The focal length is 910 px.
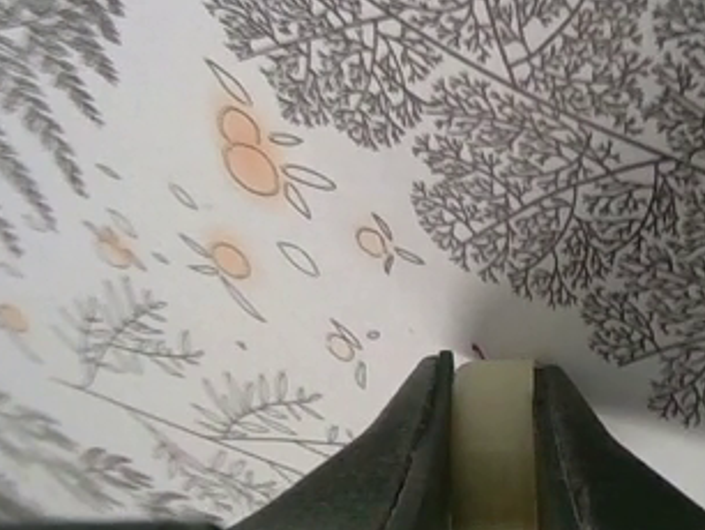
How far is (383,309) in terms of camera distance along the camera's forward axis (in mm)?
160

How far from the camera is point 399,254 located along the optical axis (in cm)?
15.0

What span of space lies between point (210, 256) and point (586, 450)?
98 millimetres

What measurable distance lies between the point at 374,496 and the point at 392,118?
0.064m

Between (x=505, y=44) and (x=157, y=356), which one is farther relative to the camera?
(x=157, y=356)

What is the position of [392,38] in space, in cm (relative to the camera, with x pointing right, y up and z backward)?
(0.6, 3.2, -12.7)

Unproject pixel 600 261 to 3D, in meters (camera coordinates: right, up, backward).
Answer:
(0.036, 0.001, -0.127)

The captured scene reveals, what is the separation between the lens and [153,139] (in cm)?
17.0

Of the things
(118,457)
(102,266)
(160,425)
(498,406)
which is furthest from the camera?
(118,457)

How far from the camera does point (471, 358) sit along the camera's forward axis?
0.507 ft

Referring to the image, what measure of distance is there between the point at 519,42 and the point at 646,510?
63 millimetres

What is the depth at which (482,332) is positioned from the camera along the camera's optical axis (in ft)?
0.489

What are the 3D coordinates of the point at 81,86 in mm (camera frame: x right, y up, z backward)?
(-48, 32, -173)

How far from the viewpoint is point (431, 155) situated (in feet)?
0.442

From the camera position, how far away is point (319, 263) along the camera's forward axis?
16.3 centimetres

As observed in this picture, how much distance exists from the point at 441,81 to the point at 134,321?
108 millimetres

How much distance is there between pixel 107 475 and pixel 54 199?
97 millimetres

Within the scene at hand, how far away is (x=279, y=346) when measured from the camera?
0.602ft

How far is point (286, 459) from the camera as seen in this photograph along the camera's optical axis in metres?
0.206

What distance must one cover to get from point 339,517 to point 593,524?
0.91 inches

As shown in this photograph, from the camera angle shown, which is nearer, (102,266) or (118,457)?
(102,266)

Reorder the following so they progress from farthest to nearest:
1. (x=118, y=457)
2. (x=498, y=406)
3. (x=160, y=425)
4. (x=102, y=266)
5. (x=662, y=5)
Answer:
(x=118, y=457)
(x=160, y=425)
(x=102, y=266)
(x=498, y=406)
(x=662, y=5)

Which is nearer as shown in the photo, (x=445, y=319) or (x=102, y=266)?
(x=445, y=319)
